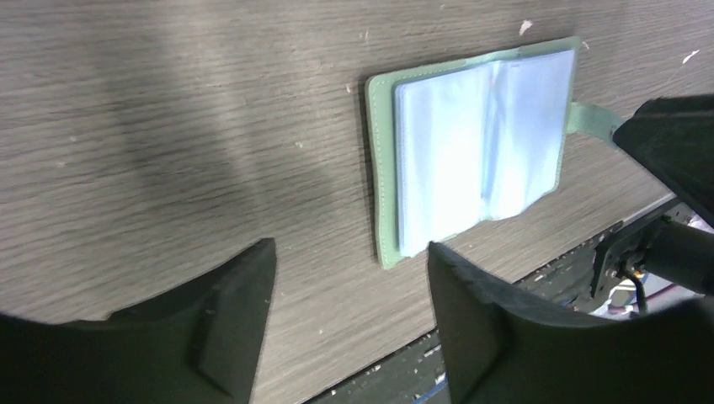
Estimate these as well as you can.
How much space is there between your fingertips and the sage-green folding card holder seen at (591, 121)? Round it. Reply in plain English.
The gap is 21 cm.
